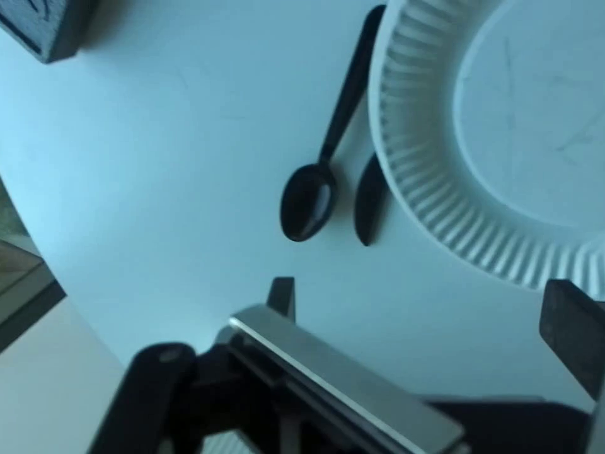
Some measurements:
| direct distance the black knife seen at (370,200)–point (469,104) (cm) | 8.7 |
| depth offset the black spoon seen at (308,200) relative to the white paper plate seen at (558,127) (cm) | 7.5 |
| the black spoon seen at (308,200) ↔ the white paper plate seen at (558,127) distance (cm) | 15.4 |
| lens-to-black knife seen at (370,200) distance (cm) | 30.1 |
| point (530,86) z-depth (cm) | 23.0 |
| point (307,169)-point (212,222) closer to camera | point (307,169) |
